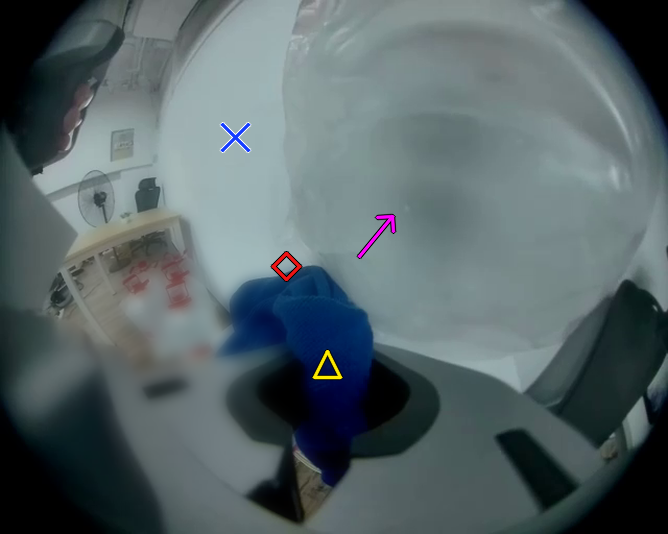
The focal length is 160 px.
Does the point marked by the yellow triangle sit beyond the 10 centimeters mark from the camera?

no

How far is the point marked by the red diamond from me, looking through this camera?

43.7 centimeters

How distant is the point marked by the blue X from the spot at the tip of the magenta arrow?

54.8 centimeters

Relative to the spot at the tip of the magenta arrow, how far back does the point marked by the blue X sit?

13.8 centimeters

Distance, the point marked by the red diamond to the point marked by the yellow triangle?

40.7 centimeters

